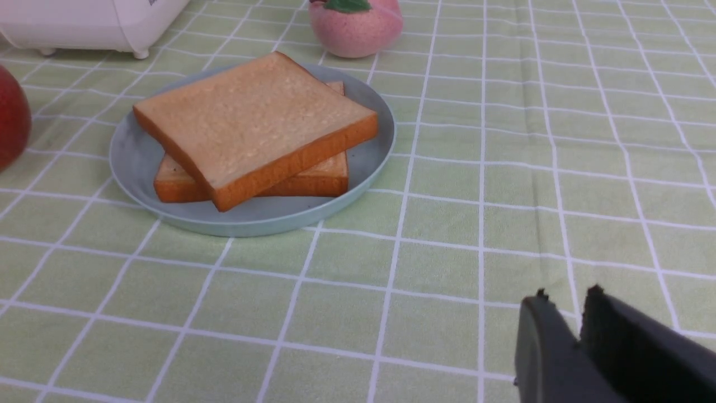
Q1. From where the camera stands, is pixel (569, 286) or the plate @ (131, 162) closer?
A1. pixel (569, 286)

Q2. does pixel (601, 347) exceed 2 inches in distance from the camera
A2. yes

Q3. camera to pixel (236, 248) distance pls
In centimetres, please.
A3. 28.9 centimetres

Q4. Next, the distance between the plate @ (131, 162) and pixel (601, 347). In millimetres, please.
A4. 312 millimetres

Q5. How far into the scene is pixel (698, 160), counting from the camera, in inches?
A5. 13.5 inches

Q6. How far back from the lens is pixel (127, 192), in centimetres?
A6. 30.0 centimetres

